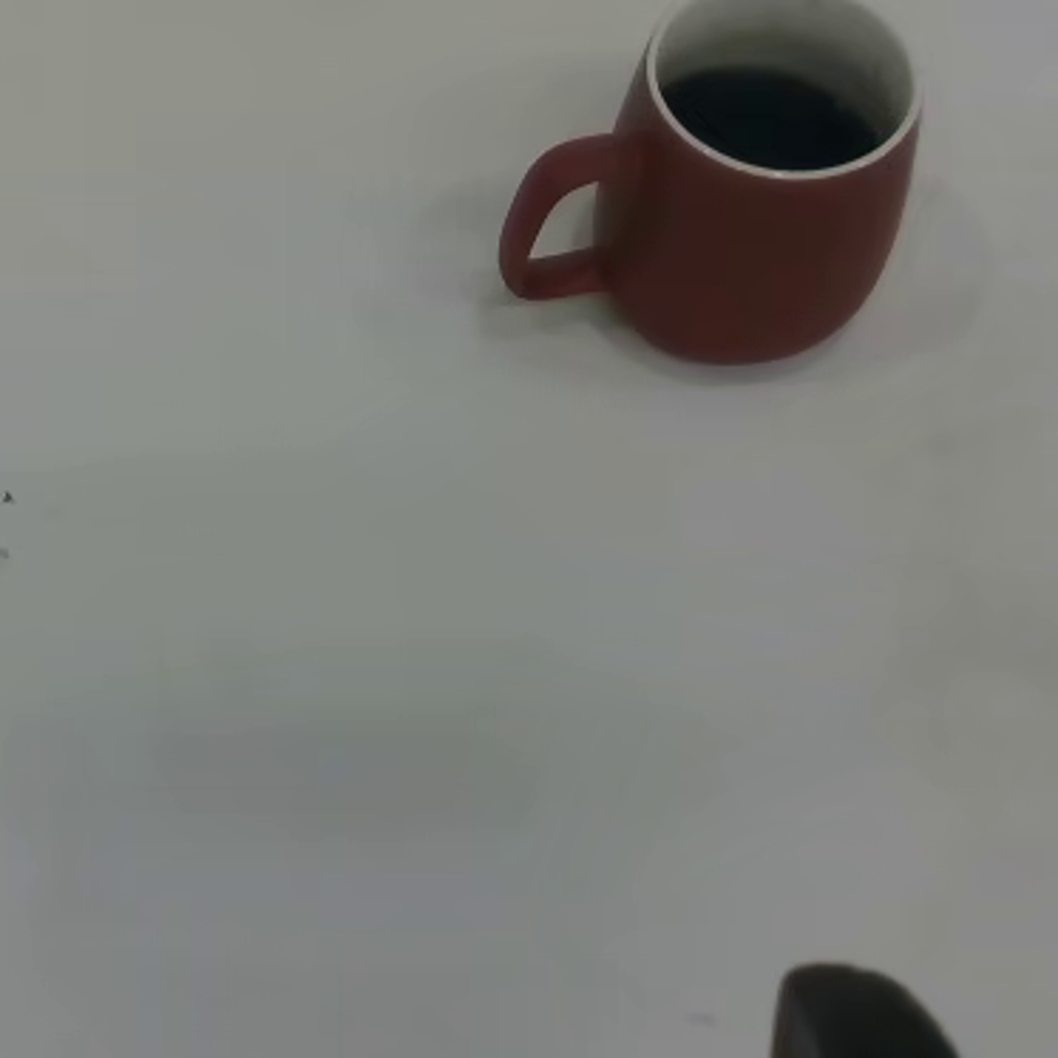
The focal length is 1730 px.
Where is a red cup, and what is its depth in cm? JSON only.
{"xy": [736, 262], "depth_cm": 51.9}
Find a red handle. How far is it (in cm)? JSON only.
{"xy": [580, 163], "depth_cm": 51.6}
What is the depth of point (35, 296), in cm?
58.1
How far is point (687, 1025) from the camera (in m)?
0.461
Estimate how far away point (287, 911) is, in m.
0.478
